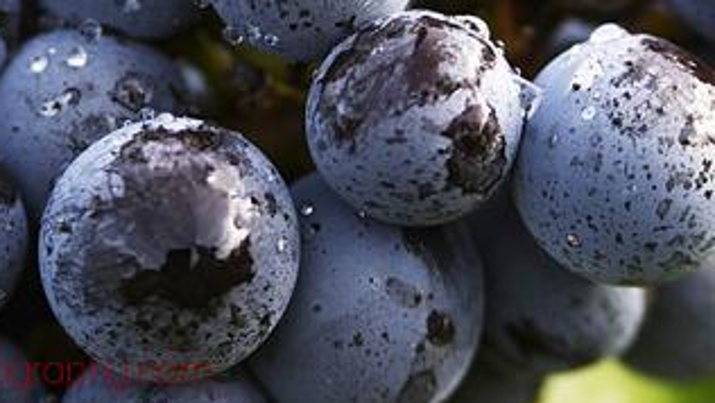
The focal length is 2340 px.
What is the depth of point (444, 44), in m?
0.124
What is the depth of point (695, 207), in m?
0.125
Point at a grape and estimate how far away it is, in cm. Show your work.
Position in the image: (168, 245)
Endpoints: (44, 277), (295, 216)
Span in the image = sqrt((295 - 44)^2 + (277 - 216)^2) = 258 px
Real span ≈ 1.4 cm
Distance = focal length * real span / span in the image = 2340 * 1.4 / 258 = 12.7 cm
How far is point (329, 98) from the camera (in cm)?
12.5
